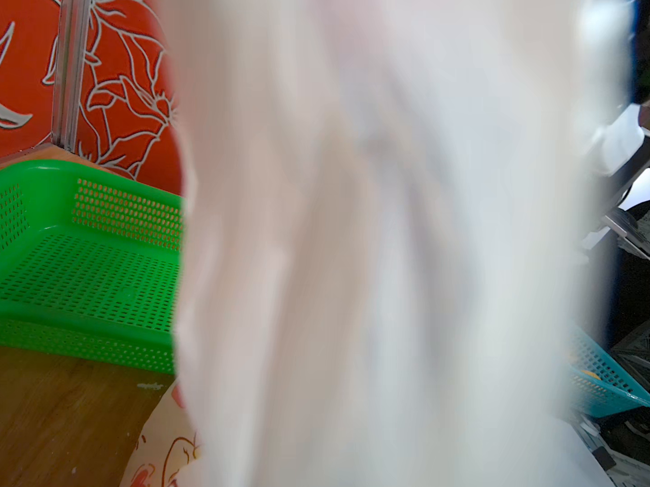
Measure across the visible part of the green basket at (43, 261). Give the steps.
Physical size: about 24.3 cm
Edges: (19, 347), (51, 160)
Size in pixels = sqrt((51 - 19)^2 + (347 - 160)^2) = 190 px
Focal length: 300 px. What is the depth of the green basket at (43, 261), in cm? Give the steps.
Distance = focal length * physical size / size in pixels = 300 * 24.3 / 190 = 38.4 cm
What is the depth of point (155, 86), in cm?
64.8
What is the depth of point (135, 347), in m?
0.324
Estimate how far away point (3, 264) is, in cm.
38.3
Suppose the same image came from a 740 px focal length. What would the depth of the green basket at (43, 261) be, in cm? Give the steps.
Distance = focal length * physical size / size in pixels = 740 * 24.3 / 190 = 94.6 cm
